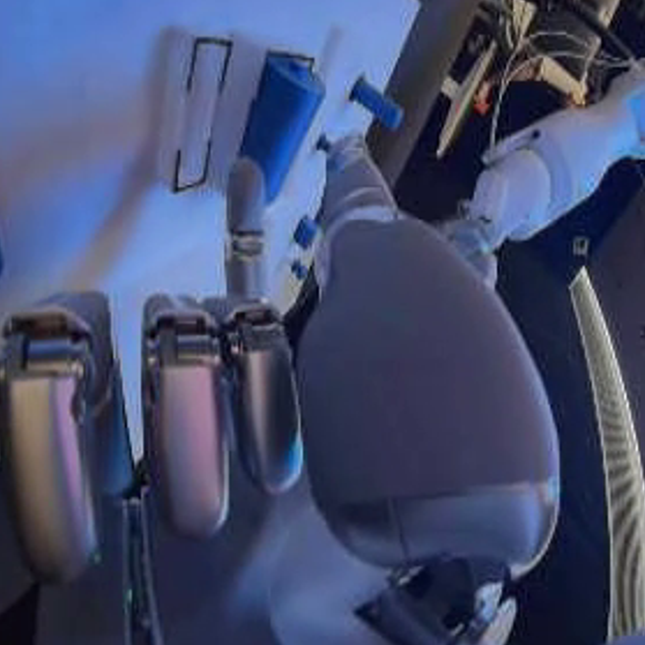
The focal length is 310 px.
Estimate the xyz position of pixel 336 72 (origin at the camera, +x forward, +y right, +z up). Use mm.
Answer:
(197, 12, 146)

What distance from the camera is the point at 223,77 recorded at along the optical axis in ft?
0.348

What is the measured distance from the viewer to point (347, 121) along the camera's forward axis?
0.857 feet

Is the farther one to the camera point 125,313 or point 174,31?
point 125,313

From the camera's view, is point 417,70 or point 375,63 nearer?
point 375,63

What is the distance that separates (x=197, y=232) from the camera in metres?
0.172

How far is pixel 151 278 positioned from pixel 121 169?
0.065 meters

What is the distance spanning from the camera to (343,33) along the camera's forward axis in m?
0.175

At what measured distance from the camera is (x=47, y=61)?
0.175 ft

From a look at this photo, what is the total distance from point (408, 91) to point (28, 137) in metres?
0.452

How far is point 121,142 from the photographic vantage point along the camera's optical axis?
9.4cm

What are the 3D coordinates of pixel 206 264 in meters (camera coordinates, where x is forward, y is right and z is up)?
(0.202, -0.079, 0.031)

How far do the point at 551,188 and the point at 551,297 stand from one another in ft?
7.959

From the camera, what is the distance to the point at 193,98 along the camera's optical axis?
10.0cm

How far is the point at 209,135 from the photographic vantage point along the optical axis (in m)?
0.119

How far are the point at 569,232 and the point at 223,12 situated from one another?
127.05 inches

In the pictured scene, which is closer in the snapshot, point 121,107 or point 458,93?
point 121,107

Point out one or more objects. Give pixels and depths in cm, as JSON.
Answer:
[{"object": "blue cylinder", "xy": [280, 116], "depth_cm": 12.6}]
